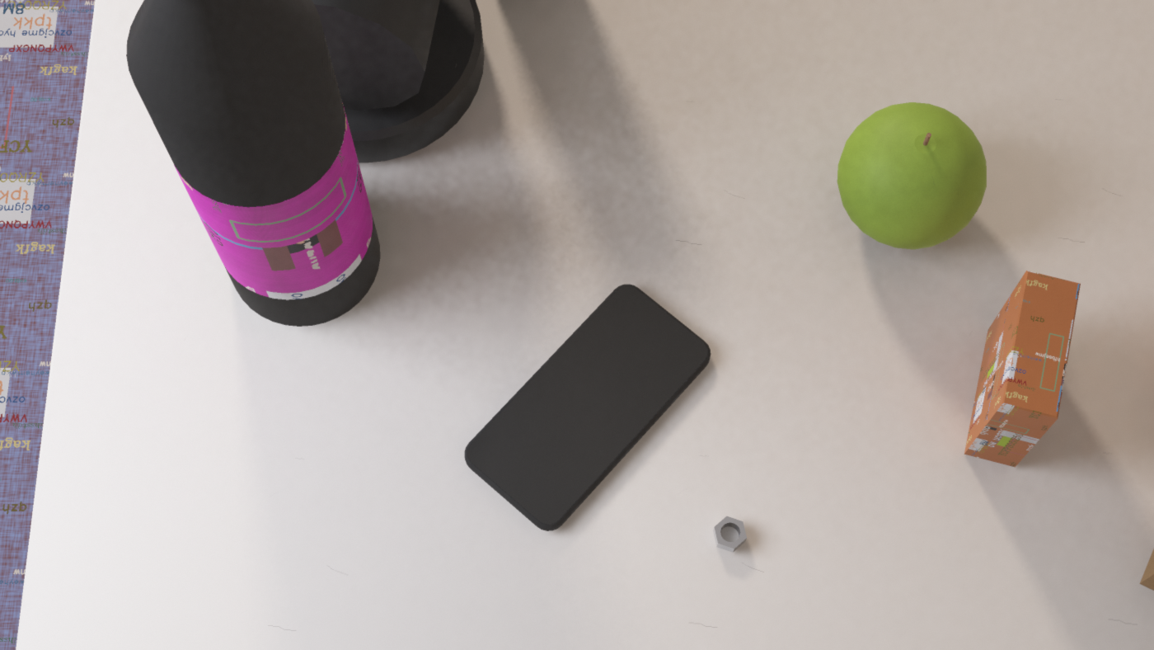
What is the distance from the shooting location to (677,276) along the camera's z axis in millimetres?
932

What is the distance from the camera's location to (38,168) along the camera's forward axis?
1.862m

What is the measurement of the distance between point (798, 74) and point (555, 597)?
0.355m

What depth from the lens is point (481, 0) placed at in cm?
100.2

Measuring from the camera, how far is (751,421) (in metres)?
0.899

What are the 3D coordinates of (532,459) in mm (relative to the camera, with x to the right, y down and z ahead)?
(-25, 74, 882)

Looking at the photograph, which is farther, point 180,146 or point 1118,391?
point 1118,391

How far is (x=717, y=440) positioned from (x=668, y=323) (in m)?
0.073

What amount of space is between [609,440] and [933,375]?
7.44 inches

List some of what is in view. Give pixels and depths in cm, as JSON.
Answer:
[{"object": "nut", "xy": [734, 525], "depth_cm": 87.0}]

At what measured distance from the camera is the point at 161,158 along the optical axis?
0.960m

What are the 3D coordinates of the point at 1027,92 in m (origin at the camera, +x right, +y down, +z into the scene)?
(0.275, -0.141, 0.978)

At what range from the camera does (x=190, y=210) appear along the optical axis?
0.947 m

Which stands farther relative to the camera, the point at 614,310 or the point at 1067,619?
the point at 614,310

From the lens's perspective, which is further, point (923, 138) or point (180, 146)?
point (923, 138)

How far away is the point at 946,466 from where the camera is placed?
89.0 centimetres

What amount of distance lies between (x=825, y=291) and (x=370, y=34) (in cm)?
29.8

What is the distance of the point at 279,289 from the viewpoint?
0.869 meters
